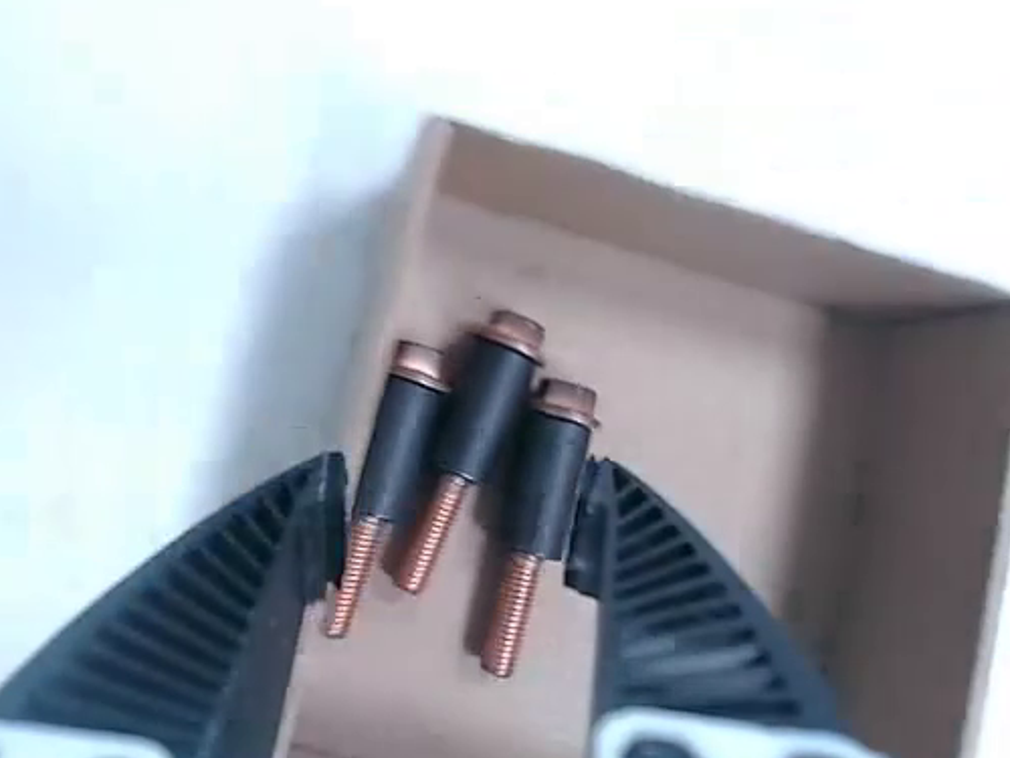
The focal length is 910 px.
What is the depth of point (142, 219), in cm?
23.1
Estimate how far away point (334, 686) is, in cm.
22.6
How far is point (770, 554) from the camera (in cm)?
24.0
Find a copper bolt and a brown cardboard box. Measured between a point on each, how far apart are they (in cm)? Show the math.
Copper bolt: at (516, 595), depth ≈ 22.3 cm
Brown cardboard box: at (813, 391), depth ≈ 24.4 cm
Gap in the image plane ≈ 9.5 cm
Depth gap = 24.4 - 22.3 = 2.1 cm
Total distance = sqrt(gap in the image plane^2 + depth gap^2) = sqrt(9.5^2 + 2.1^2) = 9.7 cm
